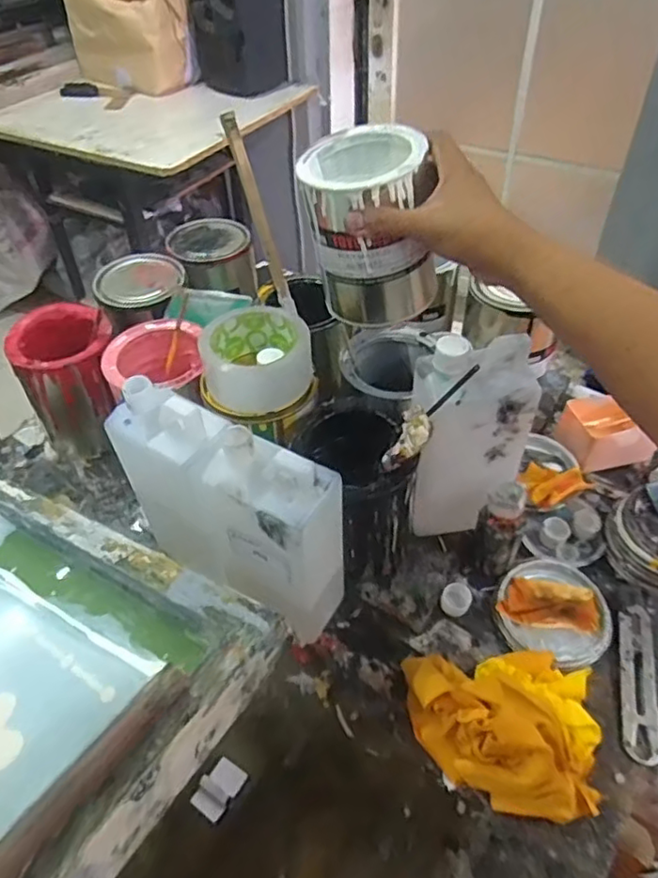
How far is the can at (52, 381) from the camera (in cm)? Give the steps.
Endpoints: (61, 301), (61, 454)
Actual size ≈ 17.5 cm
Apparent size = 454 - 301 = 153 px
Focal length ≈ 620 px
Depth = focal length * actual size / apparent size = 620 * 17.5 / 153 = 70.9 cm
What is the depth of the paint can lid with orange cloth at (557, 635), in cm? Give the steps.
Endpoints: (496, 618), (612, 618)
Actual size ≈ 10.8 cm
Apparent size = 612 - 496 = 116 px
Depth = focal length * actual size / apparent size = 620 * 10.8 / 116 = 57.7 cm
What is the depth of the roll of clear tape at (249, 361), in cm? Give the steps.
Endpoints: (201, 362), (313, 362)
Actual size ≈ 10.1 cm
Apparent size = 313 - 201 = 112 px
Depth = focal length * actual size / apparent size = 620 * 10.1 / 112 = 55.9 cm
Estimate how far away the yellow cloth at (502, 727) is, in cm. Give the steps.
Endpoints: (414, 735), (602, 735)
Actual size ≈ 14.7 cm
Apparent size = 602 - 414 = 188 px
Depth = focal length * actual size / apparent size = 620 * 14.7 / 188 = 48.5 cm
